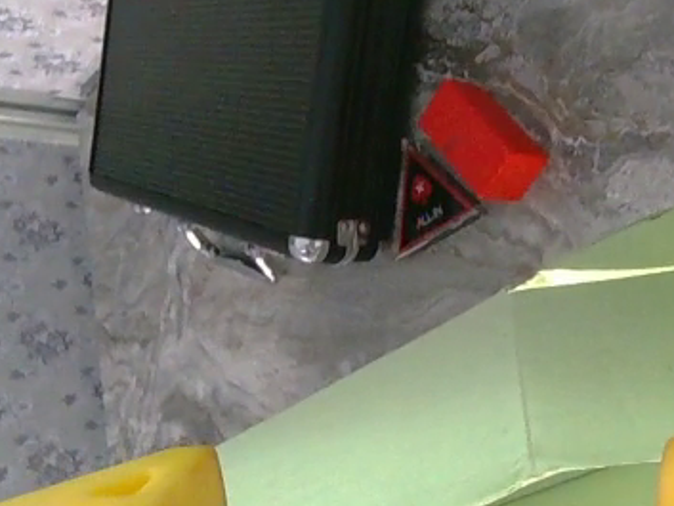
the red block at 482,138 forward separation from fingertips along the gripper's axis = 26.3cm
the red block at 482,138 left or right of hand = Right
